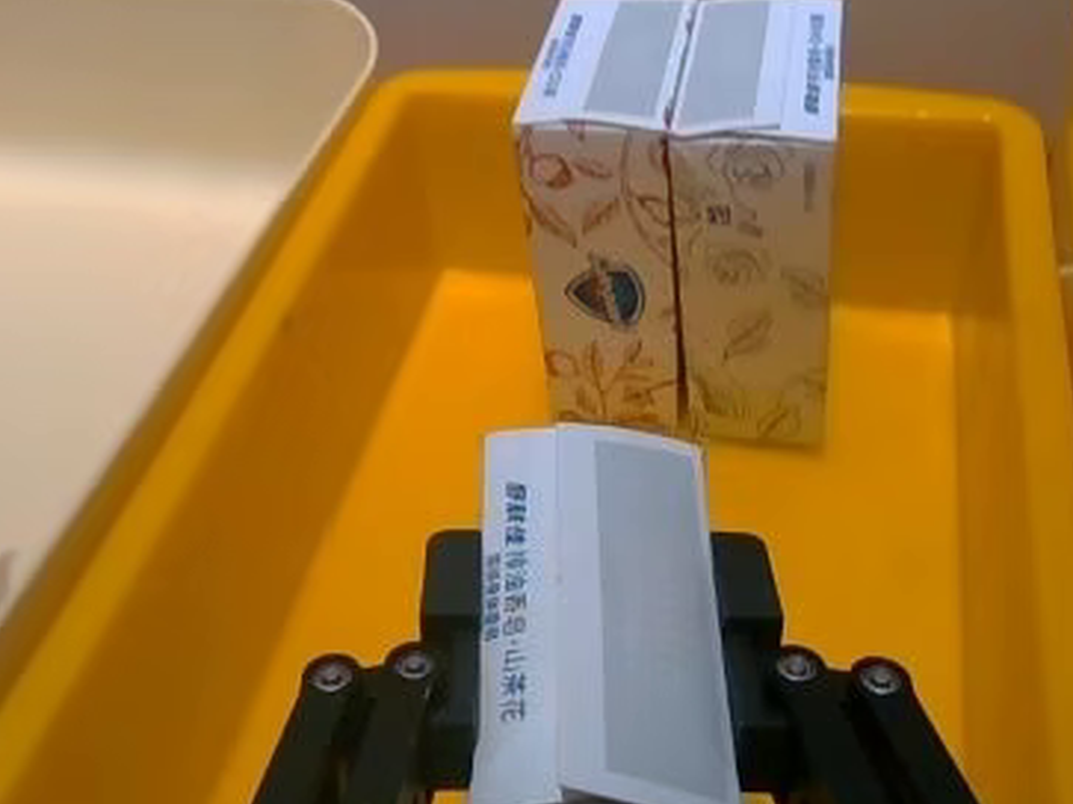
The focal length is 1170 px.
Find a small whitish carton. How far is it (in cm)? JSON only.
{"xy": [761, 93], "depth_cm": 25.1}
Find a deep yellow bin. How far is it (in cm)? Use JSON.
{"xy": [929, 542], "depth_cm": 28.6}
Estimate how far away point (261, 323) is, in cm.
26.4
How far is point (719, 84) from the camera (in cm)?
25.7
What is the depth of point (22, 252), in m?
0.41
